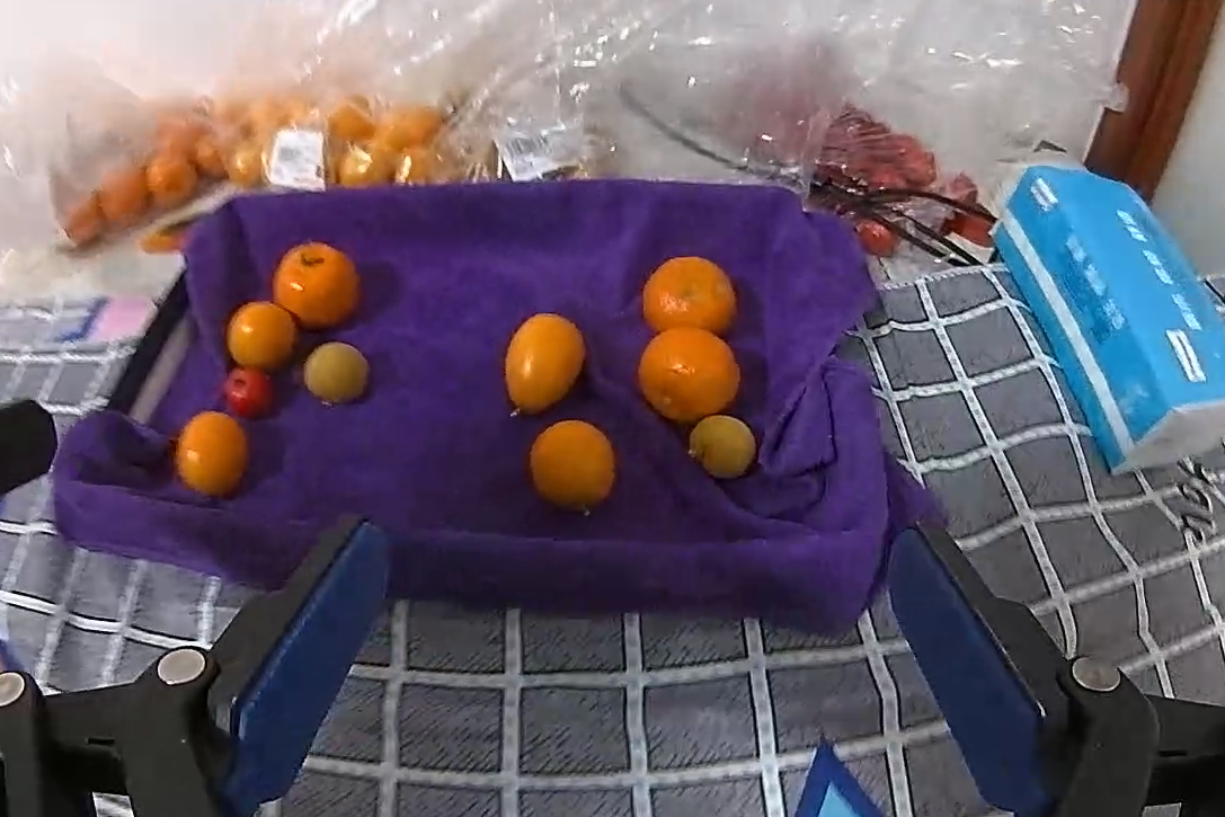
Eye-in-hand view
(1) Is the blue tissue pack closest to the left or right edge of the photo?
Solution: right
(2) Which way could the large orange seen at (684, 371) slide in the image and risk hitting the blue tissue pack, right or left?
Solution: right
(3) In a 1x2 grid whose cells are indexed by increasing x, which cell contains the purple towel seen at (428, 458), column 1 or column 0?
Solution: column 0
